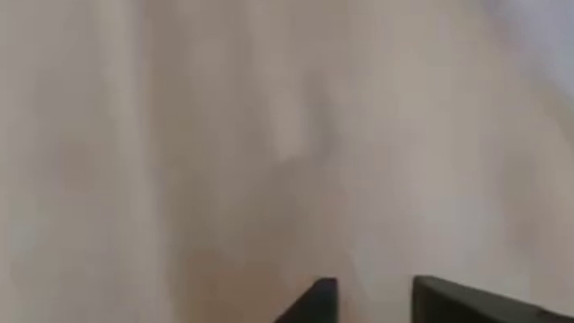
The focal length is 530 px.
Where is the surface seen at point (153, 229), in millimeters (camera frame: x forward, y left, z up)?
(155, 38, -20)

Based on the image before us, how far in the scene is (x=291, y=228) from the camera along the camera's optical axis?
0.16 m

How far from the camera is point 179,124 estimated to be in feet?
0.53

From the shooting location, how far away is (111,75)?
0.537 feet

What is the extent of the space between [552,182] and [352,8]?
0.09 m

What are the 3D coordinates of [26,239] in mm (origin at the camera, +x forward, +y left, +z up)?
(152, 73, -22)

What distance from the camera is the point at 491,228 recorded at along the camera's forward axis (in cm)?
16.4

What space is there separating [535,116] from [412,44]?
0.159 feet

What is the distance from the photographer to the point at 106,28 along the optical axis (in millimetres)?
167

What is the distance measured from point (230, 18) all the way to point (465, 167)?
89mm

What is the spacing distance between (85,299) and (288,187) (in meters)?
0.07

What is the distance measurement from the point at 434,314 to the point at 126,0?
0.443 ft

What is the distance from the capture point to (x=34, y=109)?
16.0 centimetres

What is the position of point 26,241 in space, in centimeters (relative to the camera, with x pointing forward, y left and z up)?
(15.1, 7.3, -2.3)

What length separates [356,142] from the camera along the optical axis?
0.545 feet

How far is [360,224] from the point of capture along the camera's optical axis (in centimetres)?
16.1

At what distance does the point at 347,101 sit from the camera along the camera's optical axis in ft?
0.55

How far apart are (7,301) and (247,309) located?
66 millimetres
